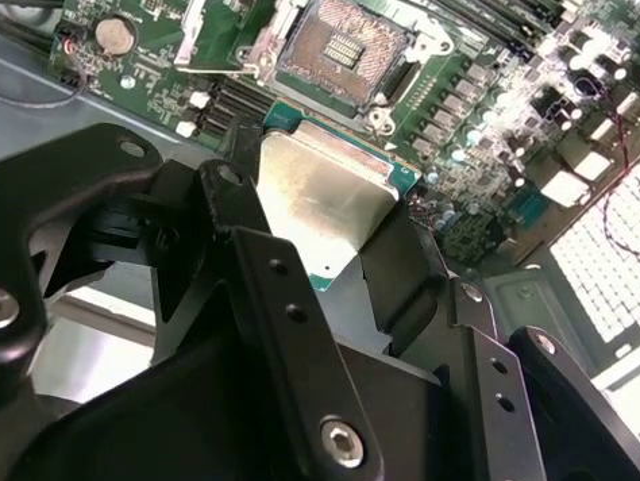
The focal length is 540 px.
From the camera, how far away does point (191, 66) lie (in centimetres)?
29.1

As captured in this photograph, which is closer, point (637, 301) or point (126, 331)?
point (126, 331)

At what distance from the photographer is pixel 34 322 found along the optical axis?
6.2 centimetres

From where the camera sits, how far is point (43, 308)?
2.56 inches

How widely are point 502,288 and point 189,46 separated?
8.66 inches

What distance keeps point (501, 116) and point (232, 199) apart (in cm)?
25.3

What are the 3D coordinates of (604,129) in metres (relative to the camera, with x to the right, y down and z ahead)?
(0.161, -0.063, 0.308)

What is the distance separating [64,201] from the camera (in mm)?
82

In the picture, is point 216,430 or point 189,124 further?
point 189,124

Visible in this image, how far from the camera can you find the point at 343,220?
0.15 metres

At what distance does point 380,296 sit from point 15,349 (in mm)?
98

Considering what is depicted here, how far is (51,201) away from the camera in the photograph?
0.262 ft

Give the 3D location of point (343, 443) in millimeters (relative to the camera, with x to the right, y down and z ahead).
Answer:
(3, 25, 66)

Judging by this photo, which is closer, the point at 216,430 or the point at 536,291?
the point at 216,430

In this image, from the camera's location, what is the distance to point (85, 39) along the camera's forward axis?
0.918 feet

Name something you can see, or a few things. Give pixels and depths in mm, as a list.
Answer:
- cpu cover [239,6]: 273 mm

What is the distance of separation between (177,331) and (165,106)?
0.778 ft

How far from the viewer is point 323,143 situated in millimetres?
140
